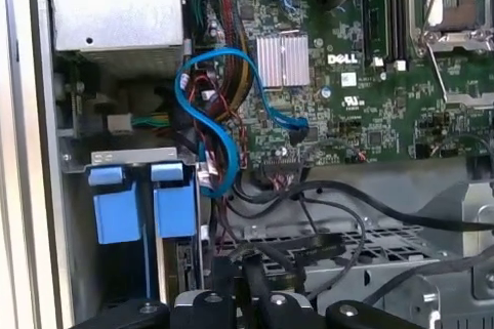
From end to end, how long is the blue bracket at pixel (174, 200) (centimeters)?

About 4 cm

